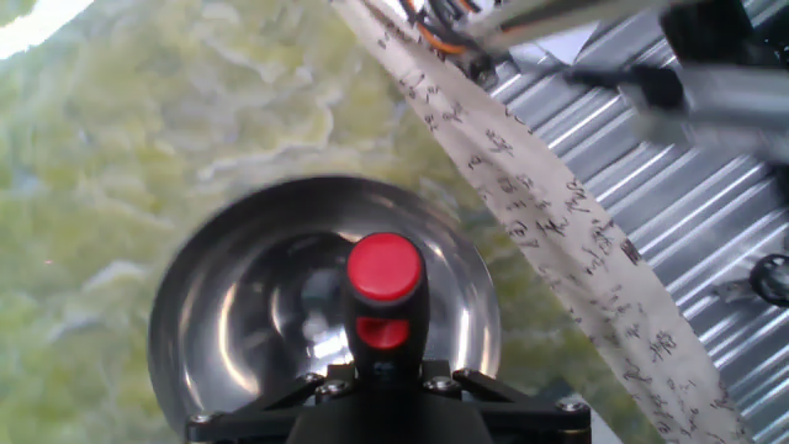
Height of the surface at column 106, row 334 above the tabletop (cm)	0
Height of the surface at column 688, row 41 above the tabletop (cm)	35
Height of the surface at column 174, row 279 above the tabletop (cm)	12
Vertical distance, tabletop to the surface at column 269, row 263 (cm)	6
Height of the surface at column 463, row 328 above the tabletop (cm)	9
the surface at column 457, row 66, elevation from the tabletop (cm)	2
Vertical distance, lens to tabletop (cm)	55
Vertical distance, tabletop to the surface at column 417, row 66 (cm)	3
